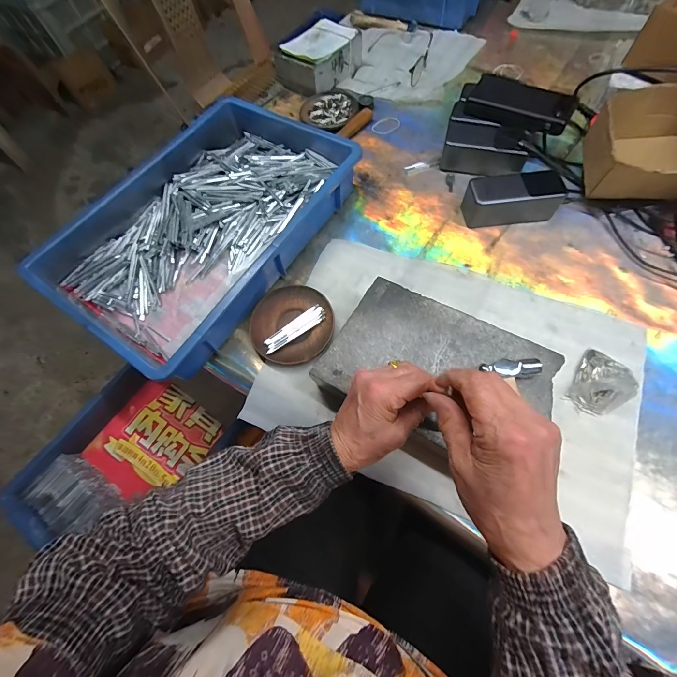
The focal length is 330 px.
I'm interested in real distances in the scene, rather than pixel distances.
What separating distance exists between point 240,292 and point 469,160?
43.6 cm

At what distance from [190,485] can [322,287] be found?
0.296 meters

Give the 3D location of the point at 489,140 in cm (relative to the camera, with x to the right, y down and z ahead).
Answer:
(23.2, -30.5, 50.8)

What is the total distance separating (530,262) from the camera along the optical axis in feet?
1.552

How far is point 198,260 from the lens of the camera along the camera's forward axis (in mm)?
505

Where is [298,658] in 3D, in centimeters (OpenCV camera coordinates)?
(-3.2, 25.1, 25.8)

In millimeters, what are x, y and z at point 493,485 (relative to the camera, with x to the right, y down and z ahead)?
(91, 86, 192)

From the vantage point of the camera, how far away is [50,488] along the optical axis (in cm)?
62.4

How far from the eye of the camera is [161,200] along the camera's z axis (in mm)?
528

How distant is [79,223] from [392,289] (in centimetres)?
44.6

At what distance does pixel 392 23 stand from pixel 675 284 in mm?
780

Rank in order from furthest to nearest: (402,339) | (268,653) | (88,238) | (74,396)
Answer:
(74,396) > (88,238) > (402,339) > (268,653)

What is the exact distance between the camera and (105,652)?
22.0 cm

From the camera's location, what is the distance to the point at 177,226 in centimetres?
50.6

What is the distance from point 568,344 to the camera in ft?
1.368

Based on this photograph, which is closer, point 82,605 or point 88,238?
point 82,605

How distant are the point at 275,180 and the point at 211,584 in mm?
542

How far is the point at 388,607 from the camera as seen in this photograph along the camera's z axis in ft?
1.321

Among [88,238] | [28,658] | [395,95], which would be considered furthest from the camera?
[395,95]

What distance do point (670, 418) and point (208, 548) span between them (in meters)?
0.503

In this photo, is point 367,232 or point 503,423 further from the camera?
point 367,232

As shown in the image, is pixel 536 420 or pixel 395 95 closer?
pixel 536 420

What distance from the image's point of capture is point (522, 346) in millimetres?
362
